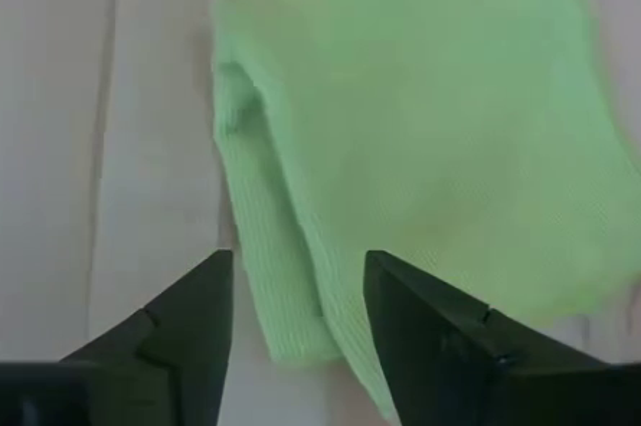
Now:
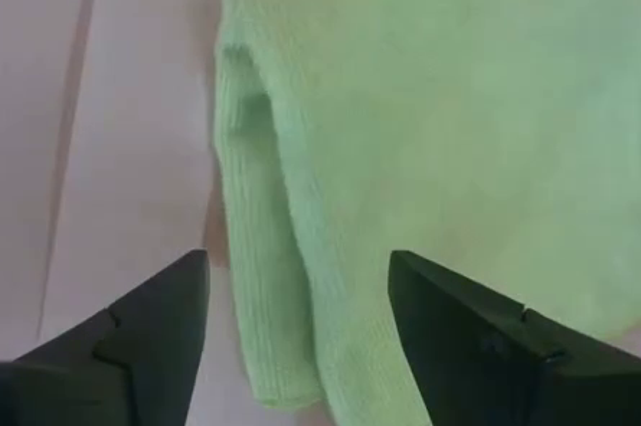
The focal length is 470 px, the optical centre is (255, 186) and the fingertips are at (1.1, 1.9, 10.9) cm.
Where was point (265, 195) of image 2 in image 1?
[263, 180]
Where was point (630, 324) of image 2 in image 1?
[633, 276]
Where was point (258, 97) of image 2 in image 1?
[250, 100]
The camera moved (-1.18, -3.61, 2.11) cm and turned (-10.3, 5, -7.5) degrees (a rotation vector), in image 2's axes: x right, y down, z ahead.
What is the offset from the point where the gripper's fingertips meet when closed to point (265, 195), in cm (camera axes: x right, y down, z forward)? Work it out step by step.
Same point in image 1: (263, 180)
Lens distortion: small
Corrected for the turn = (263, 180) rotated by (10.3, -5, 7.5) degrees = (228, 93)
Disparity in y = 93 - 195 = -102 px
Pixels from centre = 93 - 186 = -93 px
Depth = (focal length * move down - pixels from centre * move ahead) / disparity = (470 * (-3.61) - (-93) * 2.11) / (-102) = (-1696.7 - (-196.23)) / (-102) = -1500.47 / (-102) = 14.7 cm
Right of the camera = (x - centre x) * depth / focal length = (265 - 255) * 14.7 / 470 = 0.3 cm
Down from the camera = (y - centre y) * depth / focal length = (195 - 186) * 14.7 / 470 = 0.3 cm
Offset = (right, down, depth) - fingertips = (0.3, 0.3, 14.7) - (1.1, 1.9, 10.9) = (-0.8, -1.6, 3.8) cm
Would closing now pinch that exact spot? no
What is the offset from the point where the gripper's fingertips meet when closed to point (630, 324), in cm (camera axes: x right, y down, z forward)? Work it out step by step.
Same point in image 1: (633, 276)
Lens distortion: small
Corrected for the turn = (633, 276) rotated by (10.3, -5, 7.5) degrees = (553, 229)
Disparity in y = 229 - 324 = -95 px
Pixels from centre = 229 - 186 = 43 px
Depth = (focal length * move down - pixels from centre * move ahead) / disparity = (470 * (-3.61) - 43 * 2.11) / (-95) = (-1696.7 - 90.73) / (-95) = -1787.43 / (-95) = 18.8 cm
Right of the camera ~ 15.2 cm
Down from the camera ~ 5.6 cm
Offset = (right, down, depth) - fingertips = (15.2, 5.6, 18.8) - (1.1, 1.9, 10.9) = (14.1, 3.7, 7.9) cm
Would closing now pinch that exact spot? no
